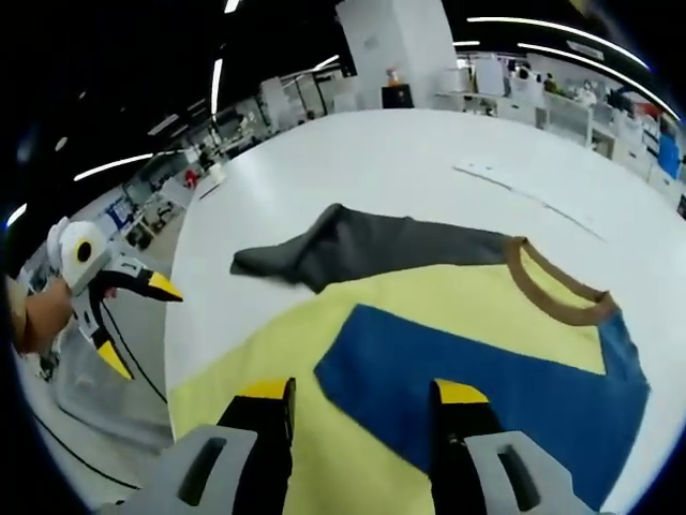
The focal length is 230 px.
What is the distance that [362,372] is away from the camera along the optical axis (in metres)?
0.16

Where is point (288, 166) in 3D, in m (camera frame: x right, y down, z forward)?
(-0.190, -0.311, 0.586)

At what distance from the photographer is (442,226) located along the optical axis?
239 mm

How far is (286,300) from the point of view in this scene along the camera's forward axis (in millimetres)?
234

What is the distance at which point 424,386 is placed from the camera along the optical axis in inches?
5.44

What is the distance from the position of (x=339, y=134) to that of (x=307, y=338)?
776 mm

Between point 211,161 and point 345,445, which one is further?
point 211,161

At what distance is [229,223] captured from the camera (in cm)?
43.6

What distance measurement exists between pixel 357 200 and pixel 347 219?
0.06m

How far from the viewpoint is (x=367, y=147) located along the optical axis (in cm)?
51.2

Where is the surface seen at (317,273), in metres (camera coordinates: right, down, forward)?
(-0.038, -0.001, 0.235)

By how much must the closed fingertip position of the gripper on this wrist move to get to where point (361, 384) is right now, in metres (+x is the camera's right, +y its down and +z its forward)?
(-0.006, 0.024, 0.023)

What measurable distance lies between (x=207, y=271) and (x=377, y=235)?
0.29 metres

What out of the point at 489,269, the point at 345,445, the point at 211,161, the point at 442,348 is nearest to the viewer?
the point at 345,445

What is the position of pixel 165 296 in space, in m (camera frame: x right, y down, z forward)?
(-0.210, 0.025, 0.187)

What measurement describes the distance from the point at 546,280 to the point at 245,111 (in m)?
6.01

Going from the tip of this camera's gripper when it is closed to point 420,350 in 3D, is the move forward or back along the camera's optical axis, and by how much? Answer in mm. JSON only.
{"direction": "forward", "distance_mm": 30}

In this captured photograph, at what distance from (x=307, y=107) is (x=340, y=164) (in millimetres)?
5163

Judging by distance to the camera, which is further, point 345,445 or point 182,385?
point 182,385

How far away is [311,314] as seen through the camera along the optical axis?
0.21 meters

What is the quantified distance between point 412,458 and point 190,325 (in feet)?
1.02

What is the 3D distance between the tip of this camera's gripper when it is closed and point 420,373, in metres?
0.04

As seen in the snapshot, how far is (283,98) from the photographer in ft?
12.75

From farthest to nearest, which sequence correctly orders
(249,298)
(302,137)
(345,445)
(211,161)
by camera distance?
(211,161) > (302,137) > (249,298) > (345,445)

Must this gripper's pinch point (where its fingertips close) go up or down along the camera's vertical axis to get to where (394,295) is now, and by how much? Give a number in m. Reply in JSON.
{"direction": "up", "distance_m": 0.037}

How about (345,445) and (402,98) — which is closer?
(345,445)

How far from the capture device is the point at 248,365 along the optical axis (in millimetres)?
188
